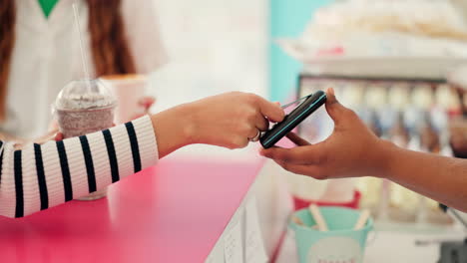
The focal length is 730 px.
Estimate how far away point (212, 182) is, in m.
1.241
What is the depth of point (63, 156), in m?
1.060
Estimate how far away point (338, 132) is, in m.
1.066
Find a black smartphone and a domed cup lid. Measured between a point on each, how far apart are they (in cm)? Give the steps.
Black smartphone: at (292, 120), depth ~ 105.3 cm
Domed cup lid: at (85, 96), depth ~ 115.3 cm
Offset across the image ~ 32.2 cm
Depth offset = 115.3 - 105.3 = 10.0 cm
Total distance = sqrt(offset across the image**2 + depth offset**2) = sqrt(32.2**2 + 10.0**2) = 33.7 cm
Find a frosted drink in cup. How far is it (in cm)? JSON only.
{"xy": [85, 113], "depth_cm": 114.9}
